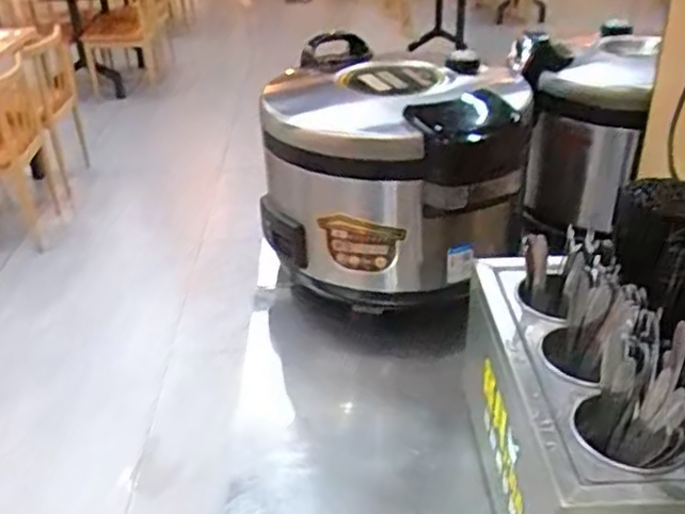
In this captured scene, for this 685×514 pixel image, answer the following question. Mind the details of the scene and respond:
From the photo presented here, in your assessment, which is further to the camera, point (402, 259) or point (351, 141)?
point (402, 259)

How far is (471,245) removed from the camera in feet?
3.71

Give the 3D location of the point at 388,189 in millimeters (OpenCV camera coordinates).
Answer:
(69, -101, 1070)

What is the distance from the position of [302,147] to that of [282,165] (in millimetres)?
65

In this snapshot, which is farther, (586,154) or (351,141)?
(586,154)

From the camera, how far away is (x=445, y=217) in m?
1.09

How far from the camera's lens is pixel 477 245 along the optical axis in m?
1.13

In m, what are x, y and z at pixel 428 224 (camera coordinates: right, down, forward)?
(0.132, -0.050, 1.105)

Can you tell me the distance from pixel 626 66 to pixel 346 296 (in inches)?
25.93

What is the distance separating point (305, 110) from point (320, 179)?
0.886ft

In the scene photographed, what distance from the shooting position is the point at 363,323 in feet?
4.09

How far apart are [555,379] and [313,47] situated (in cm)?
88.8

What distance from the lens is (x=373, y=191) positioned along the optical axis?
1079 millimetres

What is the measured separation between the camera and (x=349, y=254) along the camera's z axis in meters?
1.14

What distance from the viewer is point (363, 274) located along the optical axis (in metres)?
1.14

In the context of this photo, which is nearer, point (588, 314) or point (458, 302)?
point (588, 314)

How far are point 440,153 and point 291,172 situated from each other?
10.09 inches

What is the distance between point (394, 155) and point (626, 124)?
45.2 cm

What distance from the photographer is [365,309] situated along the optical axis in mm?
1199

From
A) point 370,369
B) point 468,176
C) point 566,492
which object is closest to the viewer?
point 566,492

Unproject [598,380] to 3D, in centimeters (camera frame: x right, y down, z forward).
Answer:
(25.7, 12.4, 72.3)

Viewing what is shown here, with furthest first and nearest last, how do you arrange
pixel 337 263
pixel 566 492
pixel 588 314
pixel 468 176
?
pixel 337 263
pixel 468 176
pixel 588 314
pixel 566 492

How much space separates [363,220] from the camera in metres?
1.11
